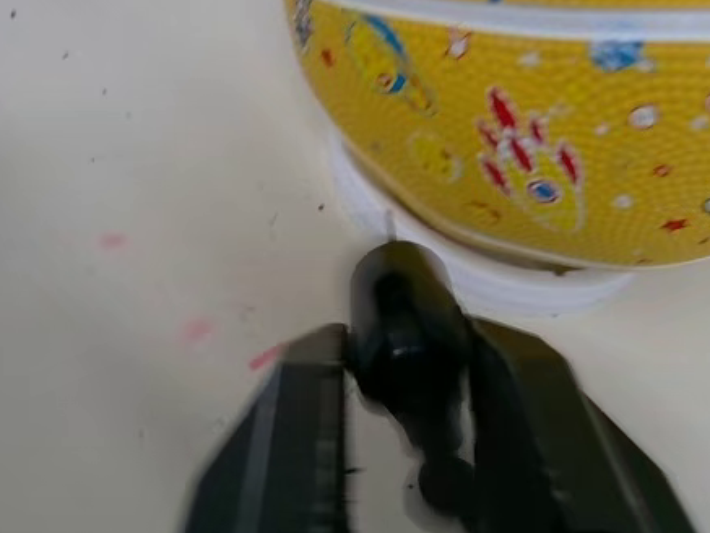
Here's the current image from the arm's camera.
[INFO] nearer of the surface at (452, 457) and the surface at (499, 116): The surface at (452, 457)
[INFO] nearer of the surface at (452, 329) and the surface at (645, 190): The surface at (452, 329)
[INFO] nearer of the surface at (520, 212) and the surface at (676, 46): The surface at (676, 46)
[INFO] depth reading for the surface at (525, 130): 11.7 cm
